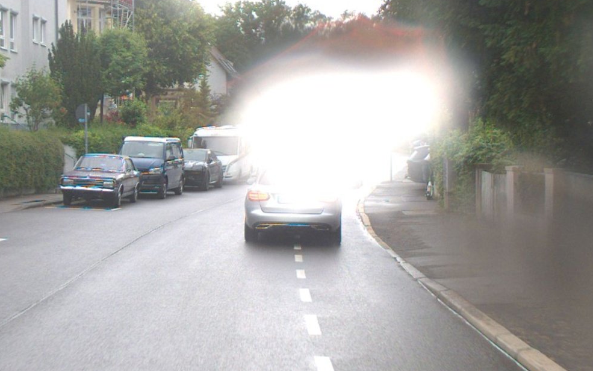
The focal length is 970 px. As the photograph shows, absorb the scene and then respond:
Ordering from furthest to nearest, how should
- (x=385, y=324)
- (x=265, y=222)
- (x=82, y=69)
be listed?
(x=82, y=69)
(x=265, y=222)
(x=385, y=324)

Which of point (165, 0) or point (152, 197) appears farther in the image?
point (165, 0)

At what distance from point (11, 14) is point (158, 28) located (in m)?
24.2

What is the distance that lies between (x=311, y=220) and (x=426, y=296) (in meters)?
5.21

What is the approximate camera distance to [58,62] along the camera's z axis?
39.5 meters

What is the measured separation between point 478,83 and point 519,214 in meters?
6.90

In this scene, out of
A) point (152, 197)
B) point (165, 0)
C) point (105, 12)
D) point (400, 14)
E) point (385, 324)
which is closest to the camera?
point (385, 324)

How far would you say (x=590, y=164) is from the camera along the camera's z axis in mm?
15624

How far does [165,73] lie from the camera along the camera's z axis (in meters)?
62.5

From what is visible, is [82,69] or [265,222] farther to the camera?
[82,69]

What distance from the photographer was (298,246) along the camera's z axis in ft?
55.0

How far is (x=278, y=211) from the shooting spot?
16639 millimetres

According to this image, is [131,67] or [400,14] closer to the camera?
[400,14]

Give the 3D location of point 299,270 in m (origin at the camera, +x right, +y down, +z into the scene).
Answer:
(0.03, 1.14, 13.90)

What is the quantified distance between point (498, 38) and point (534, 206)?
26.3ft

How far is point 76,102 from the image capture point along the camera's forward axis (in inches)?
1555

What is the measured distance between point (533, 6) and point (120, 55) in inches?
1272

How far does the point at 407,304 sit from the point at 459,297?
1.89ft

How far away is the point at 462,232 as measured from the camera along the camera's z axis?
19736mm

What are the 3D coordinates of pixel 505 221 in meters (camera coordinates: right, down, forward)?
(4.13, 0.67, 19.69)

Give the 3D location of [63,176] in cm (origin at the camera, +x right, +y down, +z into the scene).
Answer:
(-812, -29, 3347)

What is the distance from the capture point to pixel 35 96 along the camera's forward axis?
108ft

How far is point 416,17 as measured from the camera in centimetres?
1154
